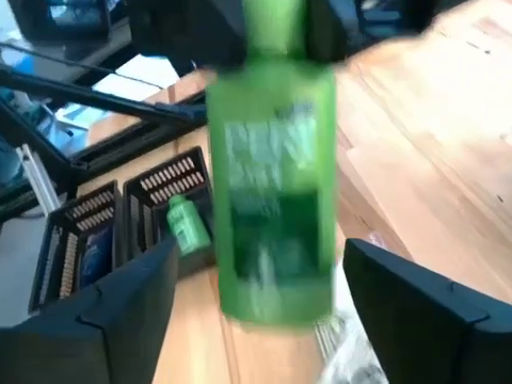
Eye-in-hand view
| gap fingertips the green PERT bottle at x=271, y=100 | 1.9 inches |
